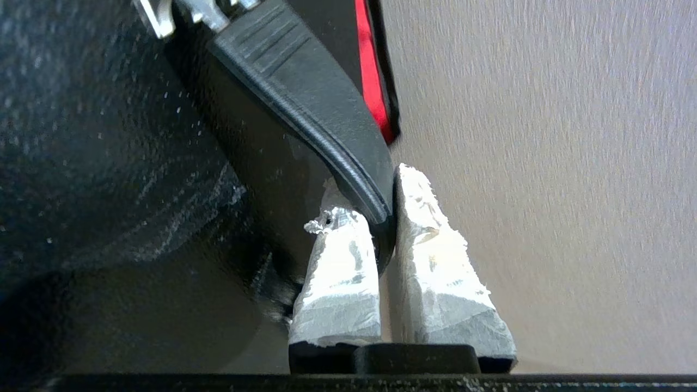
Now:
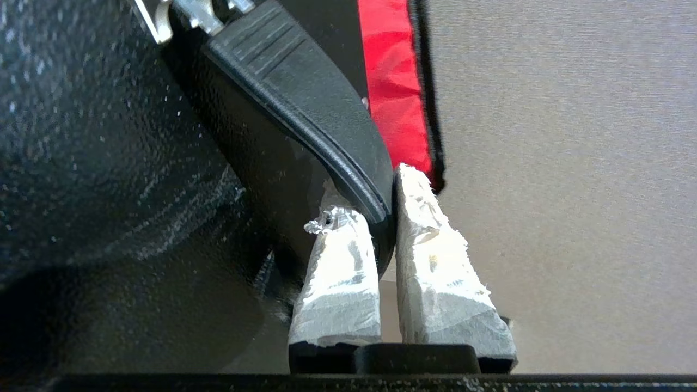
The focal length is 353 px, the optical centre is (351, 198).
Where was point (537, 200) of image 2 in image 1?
[492, 150]
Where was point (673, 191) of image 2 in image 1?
[621, 136]
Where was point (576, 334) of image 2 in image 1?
[537, 294]
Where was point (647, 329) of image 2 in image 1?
[602, 285]
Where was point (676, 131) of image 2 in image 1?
[621, 70]
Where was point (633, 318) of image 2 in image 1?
[589, 274]
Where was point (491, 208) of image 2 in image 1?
[449, 161]
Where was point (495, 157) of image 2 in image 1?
[450, 106]
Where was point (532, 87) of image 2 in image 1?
[481, 27]
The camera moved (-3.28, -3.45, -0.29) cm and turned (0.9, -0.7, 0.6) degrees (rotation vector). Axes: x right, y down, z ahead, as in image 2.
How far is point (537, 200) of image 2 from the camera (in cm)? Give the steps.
Match in image 1: (492, 150)
Lens distortion: small
Without the rotation = (492, 150) rotated by (-0.9, 0.7, -0.6) degrees = (496, 154)
Parallax in y = 154 − 200 = -46 px
Pixels from centre = 154 − 198 = -44 px
Depth = (focal length × move down − pixels from centre × move ahead) ÷ parallax = (353 × (-3.45) − (-44) × (-0.29)) ÷ (-46) = (-1217.85 − 12.76) ÷ (-46) = -1230.61 ÷ (-46) = 26.8 cm
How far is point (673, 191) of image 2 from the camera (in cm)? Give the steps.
Match in image 1: (621, 136)
Lens distortion: small
Without the rotation = (621, 136) rotated by (-0.9, 0.7, -0.6) degrees = (627, 138)
Parallax in y = 138 − 191 = -53 px
Pixels from centre = 138 − 198 = -60 px
Depth = (focal length × move down − pixels from centre × move ahead) ÷ parallax = (353 × (-3.45) − (-60) × (-0.29)) ÷ (-53) = (-1217.85 − 17.4) ÷ (-53) = -1235.25 ÷ (-53) = 23.3 cm
